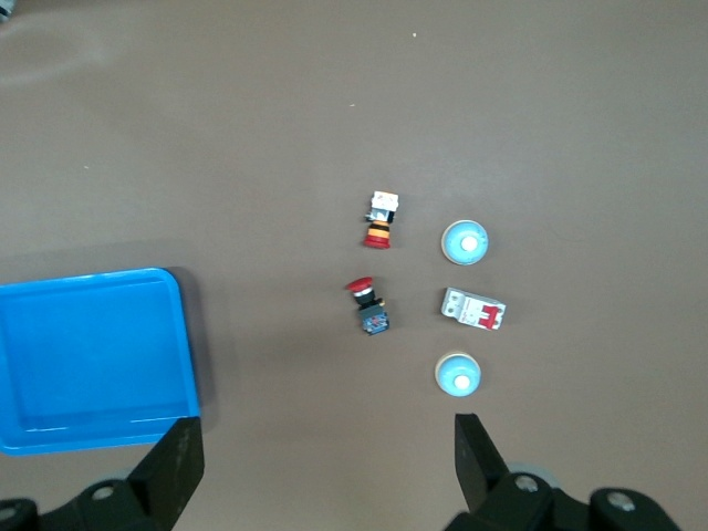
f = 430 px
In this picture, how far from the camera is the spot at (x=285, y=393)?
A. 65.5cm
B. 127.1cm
A
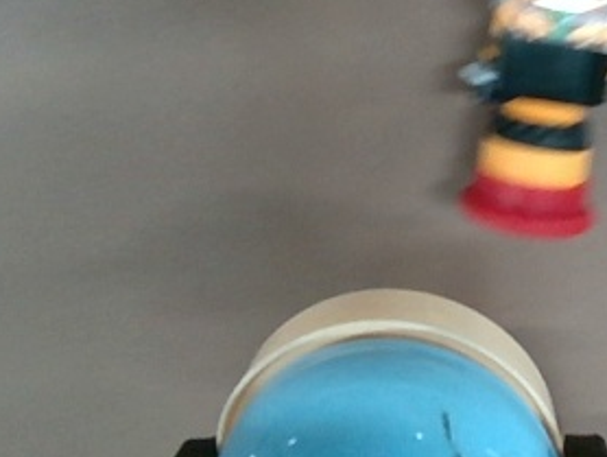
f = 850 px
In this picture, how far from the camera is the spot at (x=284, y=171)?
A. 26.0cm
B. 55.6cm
A
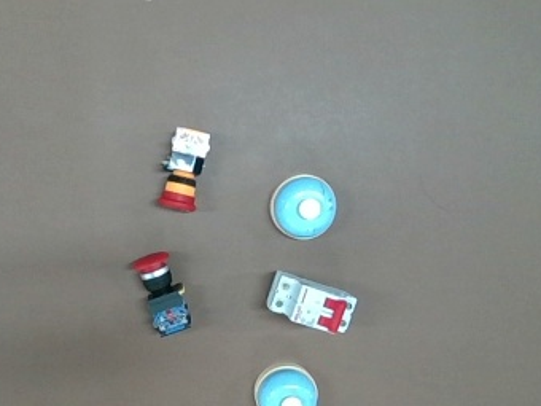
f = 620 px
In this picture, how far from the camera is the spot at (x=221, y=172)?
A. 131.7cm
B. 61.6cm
B
